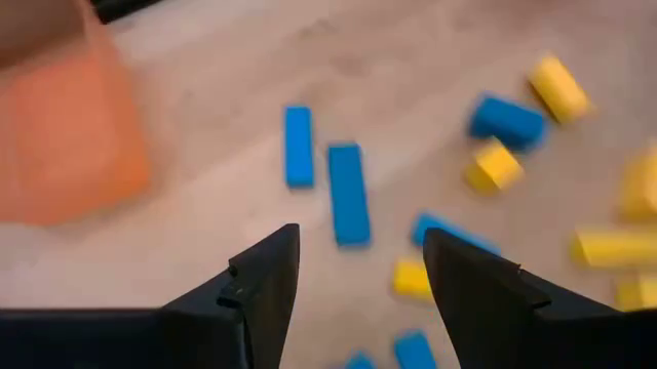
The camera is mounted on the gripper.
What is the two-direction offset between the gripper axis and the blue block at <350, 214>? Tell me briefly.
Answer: Move 1 centimetre right and 6 centimetres down.
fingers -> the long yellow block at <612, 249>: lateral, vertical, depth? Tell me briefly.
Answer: You'd move 23 centimetres right, 9 centimetres down and 15 centimetres forward.
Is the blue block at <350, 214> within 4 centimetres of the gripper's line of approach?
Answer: no
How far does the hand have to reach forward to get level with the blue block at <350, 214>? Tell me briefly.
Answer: Estimated 16 centimetres.
